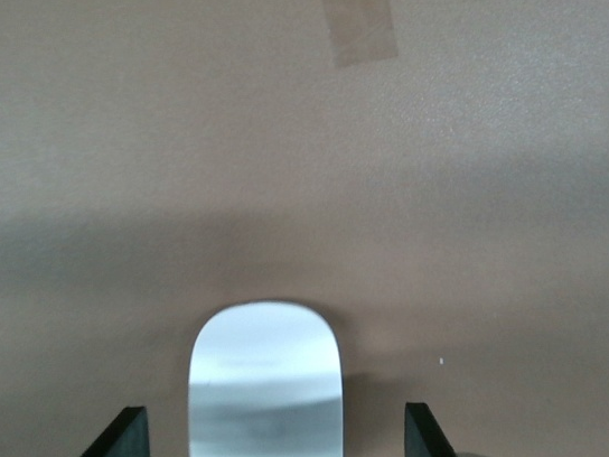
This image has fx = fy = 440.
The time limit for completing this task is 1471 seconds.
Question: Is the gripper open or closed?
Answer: Open

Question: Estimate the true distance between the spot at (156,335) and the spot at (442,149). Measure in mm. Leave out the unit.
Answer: 133

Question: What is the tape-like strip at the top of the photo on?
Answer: The brown surface

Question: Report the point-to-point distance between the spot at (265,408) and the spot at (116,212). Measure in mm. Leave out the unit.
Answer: 93

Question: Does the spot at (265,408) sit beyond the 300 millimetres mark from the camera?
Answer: no

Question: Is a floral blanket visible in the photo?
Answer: No, there is no floral blanket in view.

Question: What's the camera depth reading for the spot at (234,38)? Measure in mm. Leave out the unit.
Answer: 159

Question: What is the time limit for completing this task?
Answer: 1471 seconds

